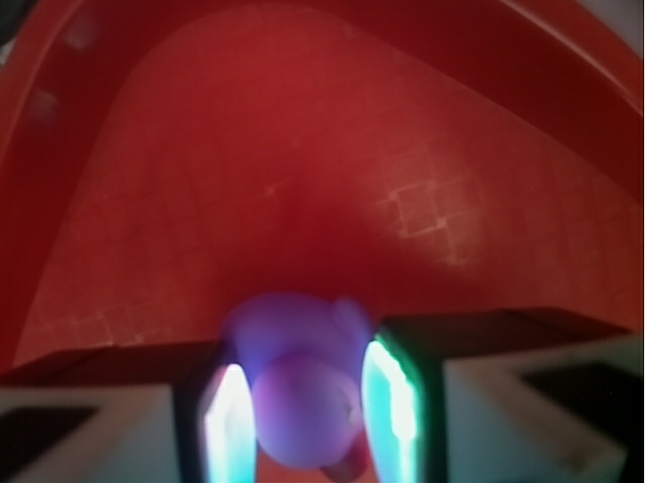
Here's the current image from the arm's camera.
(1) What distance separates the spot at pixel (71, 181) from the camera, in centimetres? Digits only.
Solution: 7.7
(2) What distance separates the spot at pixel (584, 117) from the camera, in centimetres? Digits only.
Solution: 6.6
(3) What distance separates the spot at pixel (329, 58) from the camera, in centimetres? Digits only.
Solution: 7.1
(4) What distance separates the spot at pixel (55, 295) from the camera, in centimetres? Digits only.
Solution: 8.1
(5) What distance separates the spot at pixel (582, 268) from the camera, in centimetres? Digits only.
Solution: 7.2
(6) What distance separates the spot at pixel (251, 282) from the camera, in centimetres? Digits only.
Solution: 7.7
